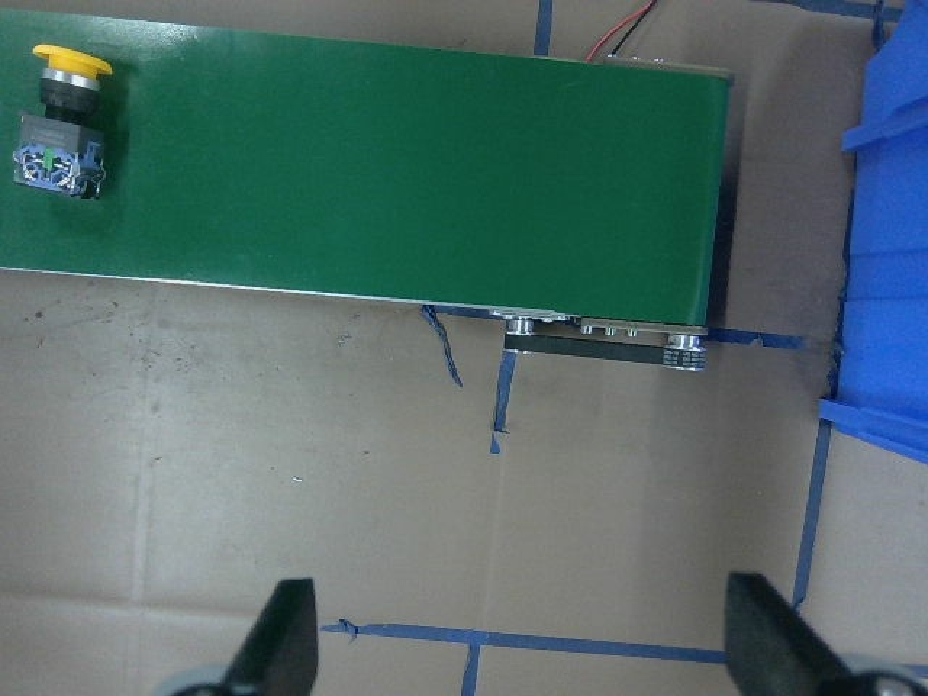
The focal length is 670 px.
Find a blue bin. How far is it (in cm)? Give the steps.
Location: (880, 405)
Edges: (874, 58), (874, 442)
Size in the image = 442 - 58 = 384 px
True size ≈ 26.1 cm
Distance from the camera = focal length · true size / size in the image = 670 · 26.1 / 384 = 45.5 cm
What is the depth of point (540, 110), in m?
0.402
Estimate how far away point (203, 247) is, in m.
0.401
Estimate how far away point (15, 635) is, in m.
0.484
